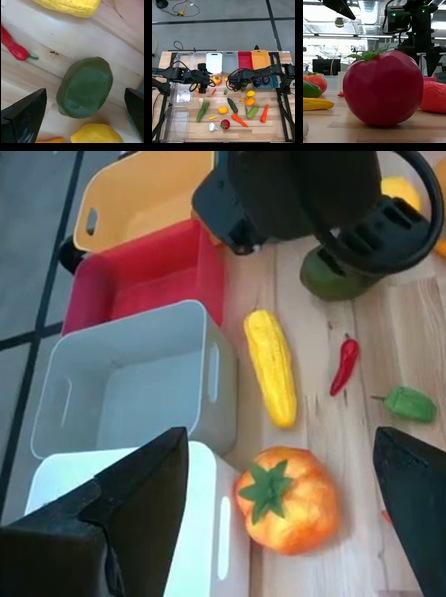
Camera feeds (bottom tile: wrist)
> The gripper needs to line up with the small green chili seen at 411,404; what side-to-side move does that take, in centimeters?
12.1 cm to the right
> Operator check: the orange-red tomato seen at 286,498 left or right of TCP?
right
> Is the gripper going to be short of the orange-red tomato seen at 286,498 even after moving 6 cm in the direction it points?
yes
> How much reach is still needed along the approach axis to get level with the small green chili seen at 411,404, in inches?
7.6 in
